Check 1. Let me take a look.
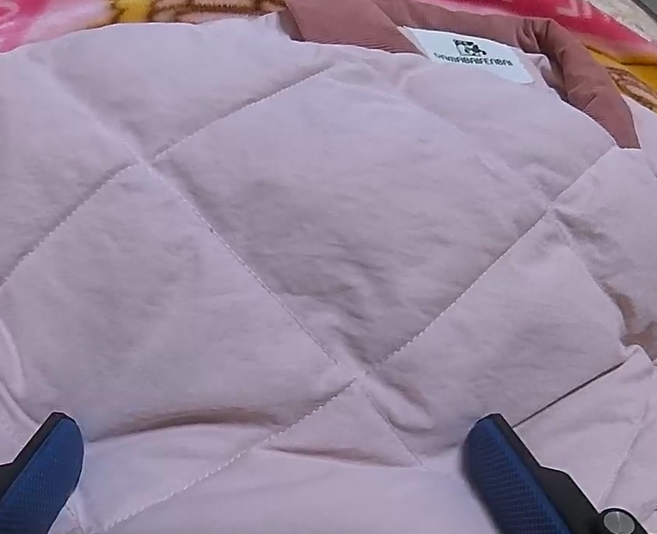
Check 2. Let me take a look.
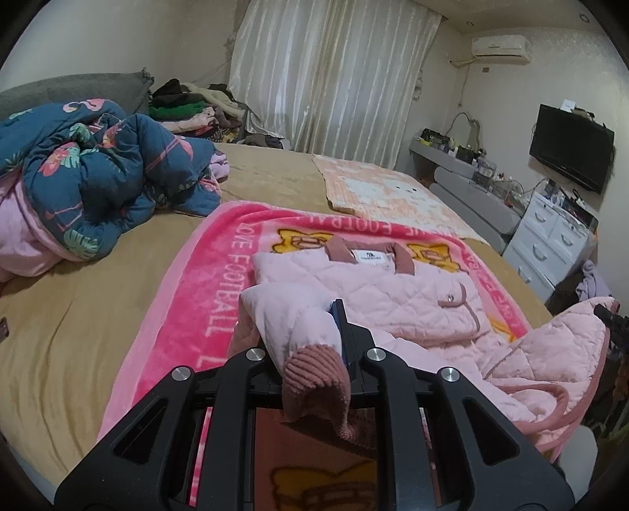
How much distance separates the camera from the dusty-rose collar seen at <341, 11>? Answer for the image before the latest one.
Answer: 0.214 m
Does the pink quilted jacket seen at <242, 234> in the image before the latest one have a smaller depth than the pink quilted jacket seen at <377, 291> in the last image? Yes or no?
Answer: Yes
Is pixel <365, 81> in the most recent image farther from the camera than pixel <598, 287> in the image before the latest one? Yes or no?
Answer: Yes
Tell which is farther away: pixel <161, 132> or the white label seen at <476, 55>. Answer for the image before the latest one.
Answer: The white label seen at <476, 55>
